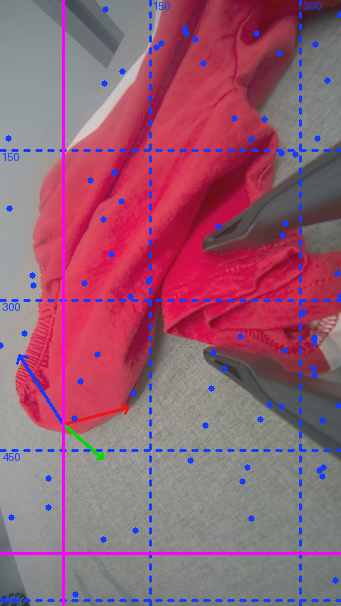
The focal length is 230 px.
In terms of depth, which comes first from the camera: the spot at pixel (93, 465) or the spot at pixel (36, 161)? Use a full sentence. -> For the spot at pixel (93, 465) versus the spot at pixel (36, 161), closer to the camera is the spot at pixel (93, 465).
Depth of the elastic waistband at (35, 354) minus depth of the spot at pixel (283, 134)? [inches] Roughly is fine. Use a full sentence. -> How much farther the elastic waistband at (35, 354) is than the spot at pixel (283, 134) from the camera: 3 inches.
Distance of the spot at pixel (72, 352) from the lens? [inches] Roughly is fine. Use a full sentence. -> Relative to the camera, the spot at pixel (72, 352) sits at a depth of 6 inches.
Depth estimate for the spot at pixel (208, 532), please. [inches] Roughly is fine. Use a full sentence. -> The camera sees the spot at pixel (208, 532) at a depth of 5 inches.
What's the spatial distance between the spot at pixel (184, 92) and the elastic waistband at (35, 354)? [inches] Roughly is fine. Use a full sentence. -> The spot at pixel (184, 92) and the elastic waistband at (35, 354) sit about 8 inches from each other.
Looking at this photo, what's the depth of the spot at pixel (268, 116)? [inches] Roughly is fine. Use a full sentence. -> The range from the camera to the spot at pixel (268, 116) is 4 inches.
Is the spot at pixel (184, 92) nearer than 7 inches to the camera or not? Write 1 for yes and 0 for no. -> 1
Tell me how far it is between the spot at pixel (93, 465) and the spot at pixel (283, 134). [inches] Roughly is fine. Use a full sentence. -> From the spot at pixel (93, 465) to the spot at pixel (283, 134) it is 9 inches.
